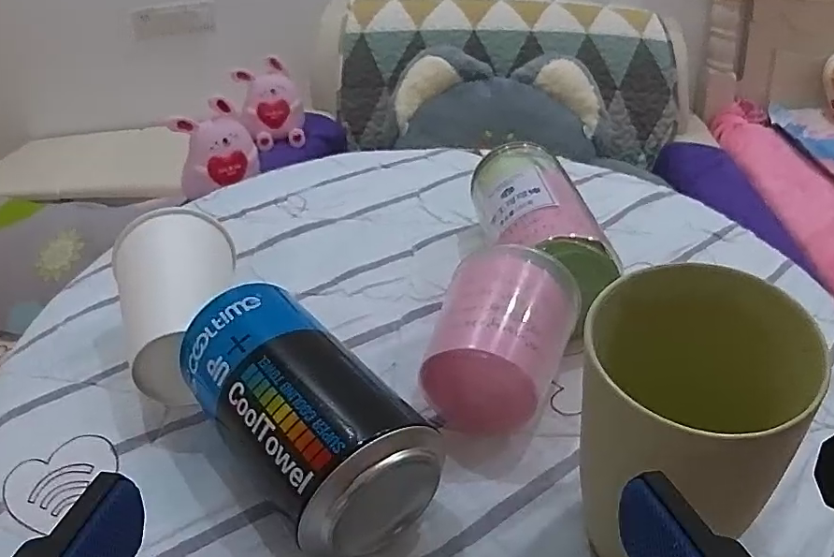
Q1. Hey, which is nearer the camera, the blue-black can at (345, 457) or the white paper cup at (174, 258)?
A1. Going with the blue-black can.

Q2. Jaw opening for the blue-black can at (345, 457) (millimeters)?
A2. 55 mm

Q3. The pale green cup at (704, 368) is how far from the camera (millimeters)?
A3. 189 mm.

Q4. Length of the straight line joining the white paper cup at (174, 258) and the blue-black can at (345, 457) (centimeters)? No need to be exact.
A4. I'd say 15 cm.

